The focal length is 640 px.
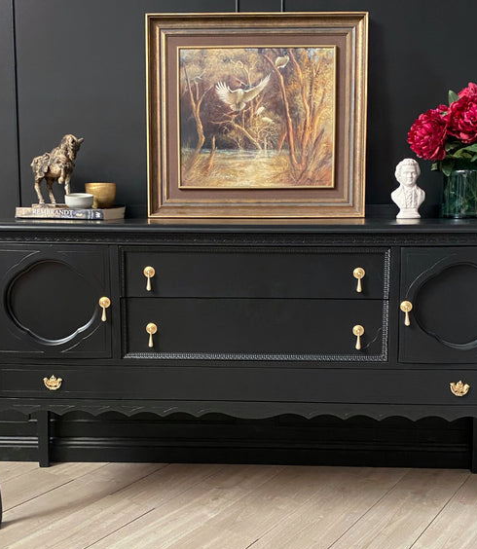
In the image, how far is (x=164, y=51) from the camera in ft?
7.71

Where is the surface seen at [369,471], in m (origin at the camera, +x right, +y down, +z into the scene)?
(0.51, 0.77, 2.46)

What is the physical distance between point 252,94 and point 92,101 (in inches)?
24.1

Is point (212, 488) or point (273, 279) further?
point (212, 488)

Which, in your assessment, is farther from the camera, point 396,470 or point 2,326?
point 396,470

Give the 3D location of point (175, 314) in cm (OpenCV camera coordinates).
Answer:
(-20, 13, 201)

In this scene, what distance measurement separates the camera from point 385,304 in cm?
195

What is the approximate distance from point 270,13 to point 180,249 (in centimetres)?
97

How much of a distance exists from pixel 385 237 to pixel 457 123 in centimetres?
52

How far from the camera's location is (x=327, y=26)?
2308 mm

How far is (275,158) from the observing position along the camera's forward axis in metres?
2.36

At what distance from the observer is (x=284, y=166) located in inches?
92.9

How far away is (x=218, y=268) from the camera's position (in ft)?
6.48

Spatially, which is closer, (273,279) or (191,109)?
(273,279)

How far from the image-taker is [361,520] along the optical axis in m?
2.10

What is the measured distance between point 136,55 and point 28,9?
1.46 ft

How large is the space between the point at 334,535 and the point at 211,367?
2.16ft

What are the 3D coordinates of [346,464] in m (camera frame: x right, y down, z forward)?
(0.43, 0.75, 2.51)

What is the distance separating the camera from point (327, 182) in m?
2.35

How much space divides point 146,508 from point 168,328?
26.2 inches

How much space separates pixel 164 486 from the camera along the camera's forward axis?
2.36 m
